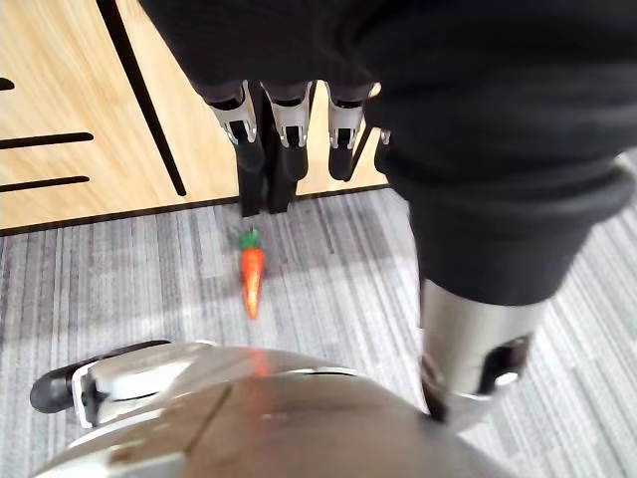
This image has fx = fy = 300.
At what distance from the camera does the surface at (312, 292) appear, in inches? Digits only.
27.2
Say the depth of the surface at (478, 236). Answer in inches. Digits only.
2.5
Which of the surface at (519, 321) or the surface at (341, 268) is the shorter distance from the camera?
surface at (519, 321)
Tell me the distance from the camera to the surface at (380, 263). Answer in inches. Digits only.
29.0
Tell me whether the surface at (533, 120) is closer to the camera than the surface at (571, 332).
yes
